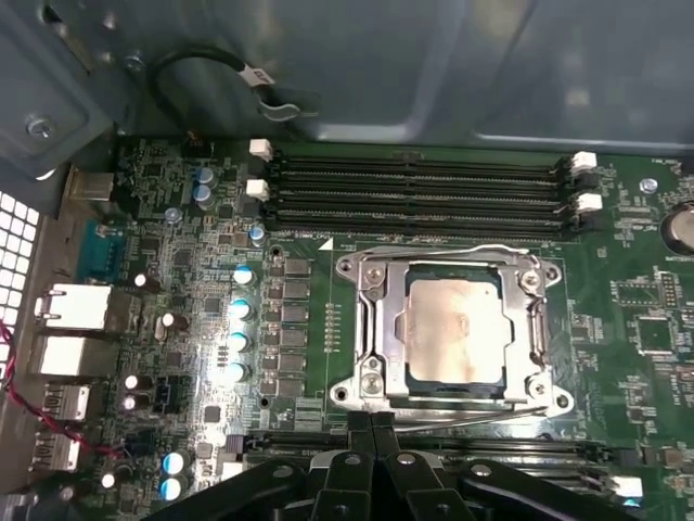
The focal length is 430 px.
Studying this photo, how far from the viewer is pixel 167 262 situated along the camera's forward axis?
0.20m

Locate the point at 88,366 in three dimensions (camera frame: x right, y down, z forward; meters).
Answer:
(-0.097, 0.038, 0.162)

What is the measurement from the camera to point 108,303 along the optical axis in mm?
163

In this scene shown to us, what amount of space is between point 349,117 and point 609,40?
105 mm

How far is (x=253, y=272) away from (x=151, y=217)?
0.189 ft

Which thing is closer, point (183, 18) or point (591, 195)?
point (183, 18)

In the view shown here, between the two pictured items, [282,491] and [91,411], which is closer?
[282,491]

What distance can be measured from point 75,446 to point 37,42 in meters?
0.14

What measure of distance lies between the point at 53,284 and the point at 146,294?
3.7cm

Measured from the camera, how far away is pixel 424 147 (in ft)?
0.69

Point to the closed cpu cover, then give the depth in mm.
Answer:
(386,326), 183 mm

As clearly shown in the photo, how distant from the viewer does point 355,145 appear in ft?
0.69

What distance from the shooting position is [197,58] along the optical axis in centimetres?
16.1

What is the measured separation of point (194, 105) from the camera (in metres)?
0.19

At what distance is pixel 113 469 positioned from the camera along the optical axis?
165 millimetres

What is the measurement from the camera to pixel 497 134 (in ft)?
0.67

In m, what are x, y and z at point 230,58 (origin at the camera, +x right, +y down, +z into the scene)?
(-0.043, -0.078, 0.162)

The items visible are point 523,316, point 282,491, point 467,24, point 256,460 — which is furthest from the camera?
point 523,316
